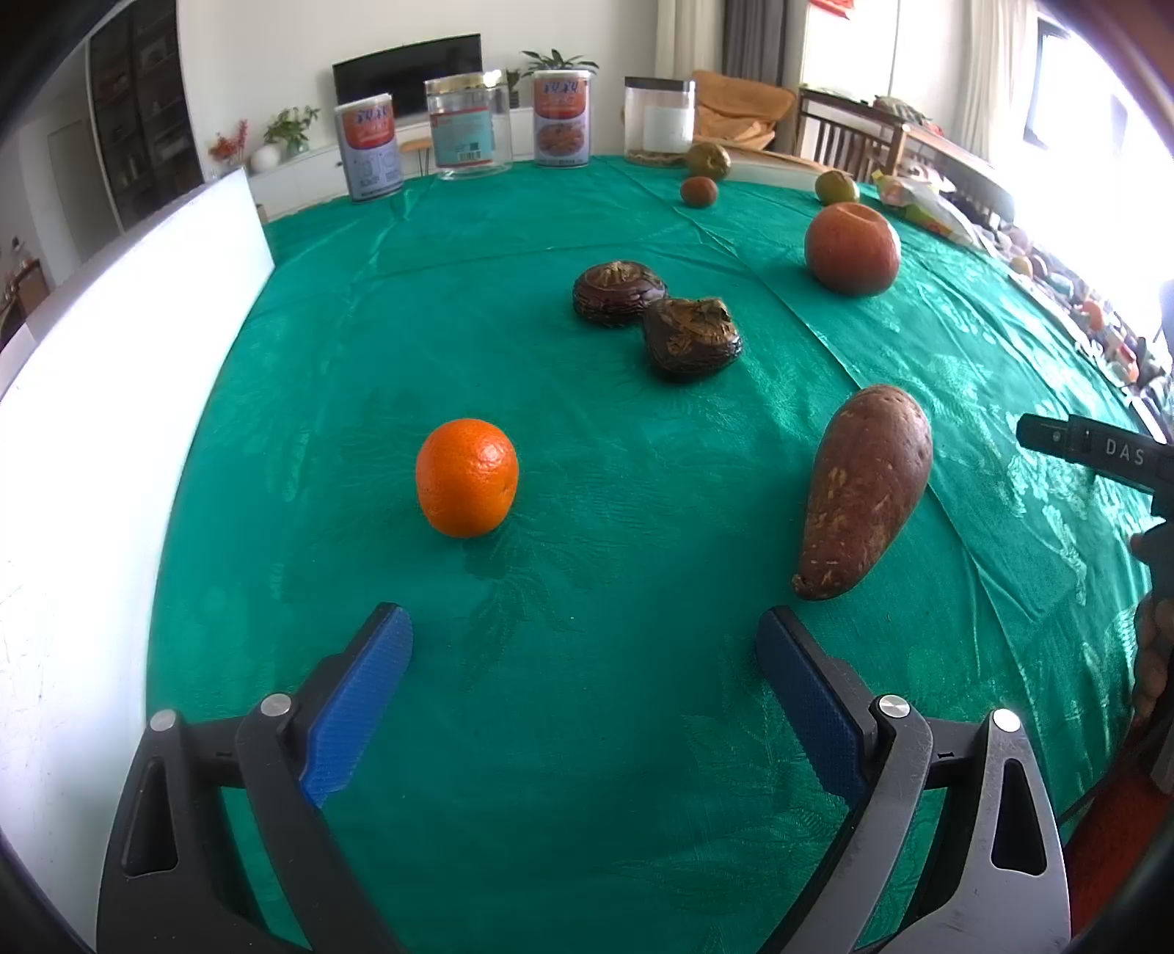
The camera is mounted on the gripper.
In a depth map where nearer surfaces are rendered brighter, which of the orange at <467, 465> or the red apple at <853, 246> would appear darker?
the red apple

Tap the orange at <467, 465> on its right side, camera view. Does the orange at <467, 465> end up farther or closer, relative to the red apple?
farther

If rows were numbered upward starting from the bottom edge, which of the brown sweet potato or the red apple would be in a lower-numbered row?
the brown sweet potato

Approaching the orange at <467, 465> to sweep it over to the red apple: come at it from the left or right, in camera terms?
left

Which way should the brown sweet potato be pushed to move it toward the nearest side edge of the photo, right or left?
right

With focus locked on the red apple, does the orange at <467, 465> sit behind the focus or in front of the focus?
in front of the focus

